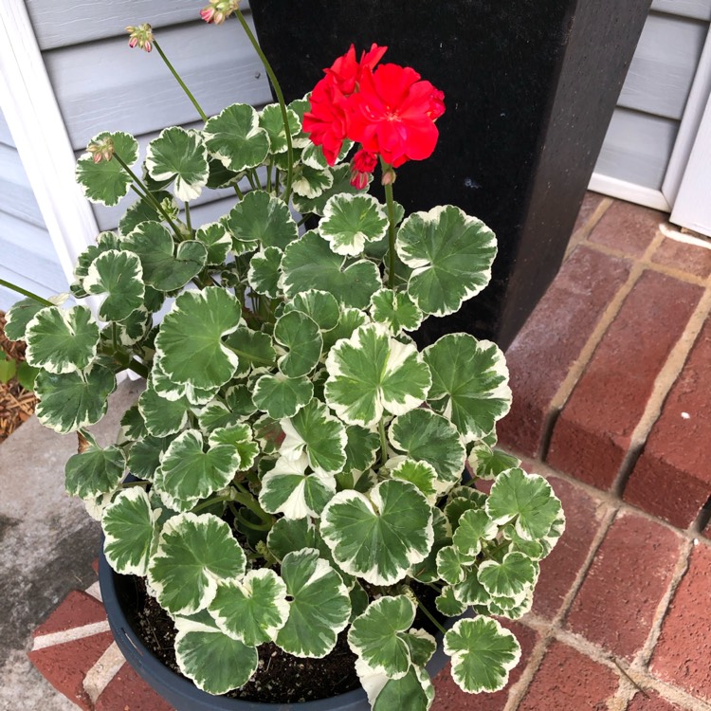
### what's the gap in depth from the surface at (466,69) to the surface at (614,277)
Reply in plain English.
Something like 24.1 centimeters.

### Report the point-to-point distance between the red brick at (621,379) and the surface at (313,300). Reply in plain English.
Looks like 34.6 centimeters.

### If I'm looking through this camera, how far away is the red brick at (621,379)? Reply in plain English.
Approximately 85.1 centimeters.

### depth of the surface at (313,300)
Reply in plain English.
About 59.6 centimeters from the camera.

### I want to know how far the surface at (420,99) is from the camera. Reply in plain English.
The depth is 53.0 centimeters.

